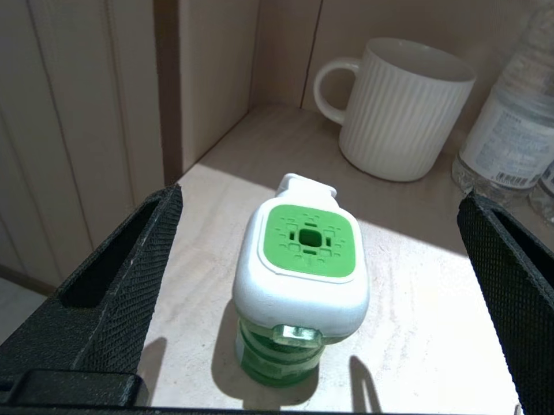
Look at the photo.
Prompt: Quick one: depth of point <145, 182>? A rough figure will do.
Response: 64 cm

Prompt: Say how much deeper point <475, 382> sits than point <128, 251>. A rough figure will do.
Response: 10 cm

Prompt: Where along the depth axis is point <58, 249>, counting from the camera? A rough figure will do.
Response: 91 cm

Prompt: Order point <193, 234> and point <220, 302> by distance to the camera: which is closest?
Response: Point <220, 302>

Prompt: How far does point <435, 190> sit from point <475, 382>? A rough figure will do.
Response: 17 cm

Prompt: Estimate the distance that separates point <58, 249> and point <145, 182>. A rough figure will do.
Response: 43 cm

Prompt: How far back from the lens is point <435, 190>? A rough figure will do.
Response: 33 cm

